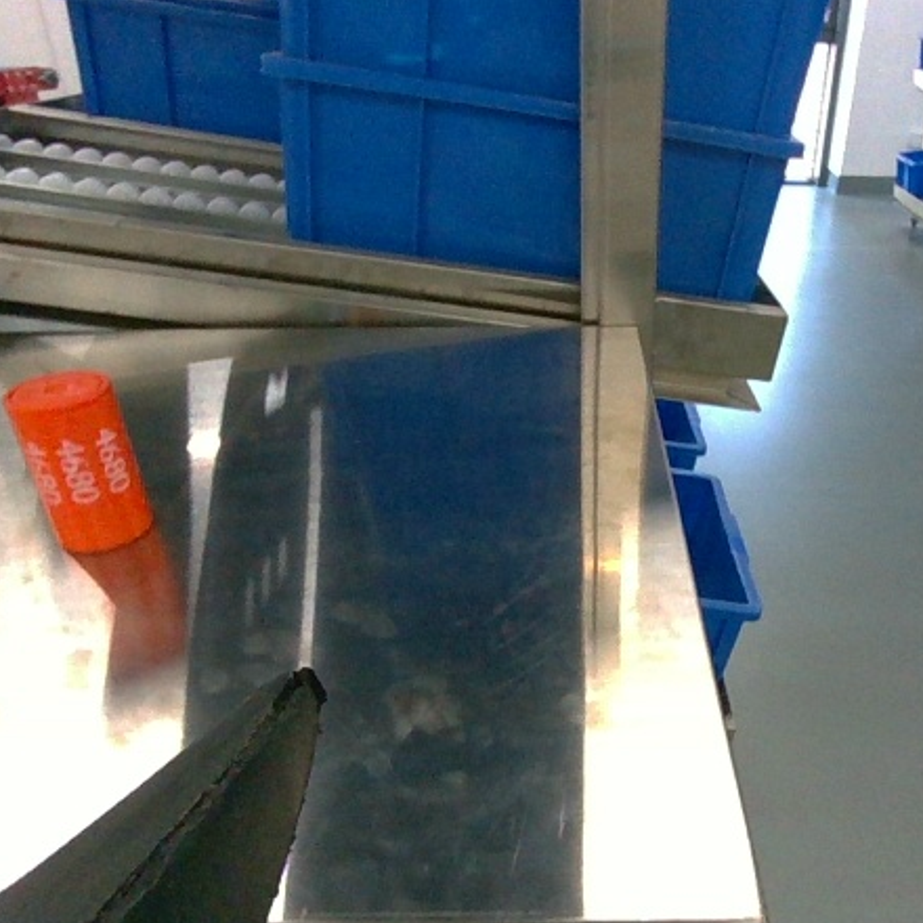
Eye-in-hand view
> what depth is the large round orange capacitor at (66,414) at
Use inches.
About 15.8 in.
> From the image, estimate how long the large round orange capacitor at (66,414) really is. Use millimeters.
My estimate is 93 mm.
